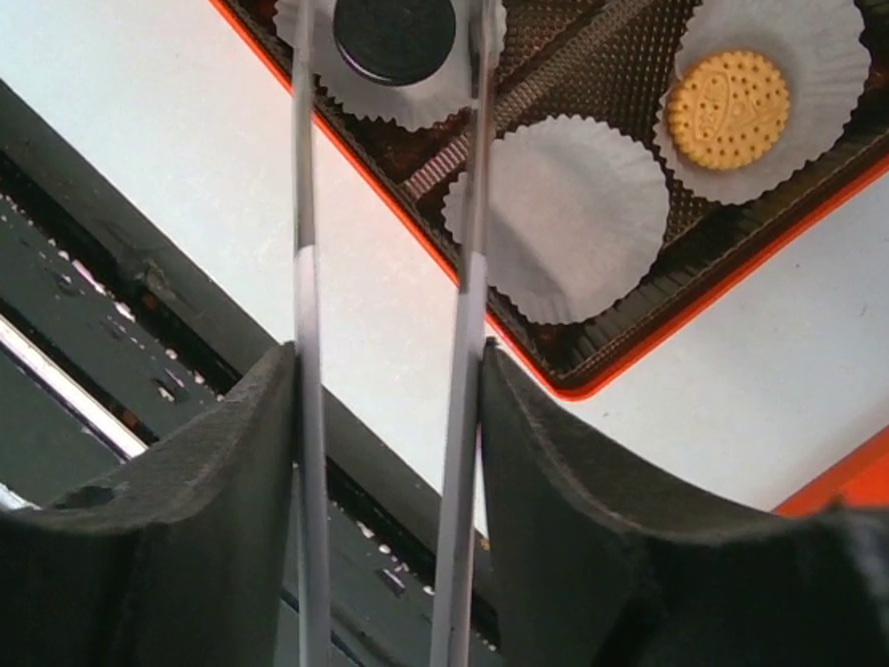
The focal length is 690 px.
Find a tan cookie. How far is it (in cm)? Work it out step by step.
Position in the image: (728, 103)
Edge pixels: (685, 155), (774, 66)
Span in the image = sqrt((774 - 685)**2 + (155 - 66)**2) = 126 px
True span ~ 5.0 cm
Depth = focal length * true span / span in the image = 690 * 5.0 / 126 = 27.4 cm
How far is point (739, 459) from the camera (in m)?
0.340
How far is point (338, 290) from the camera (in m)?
0.328
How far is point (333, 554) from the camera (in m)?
0.359
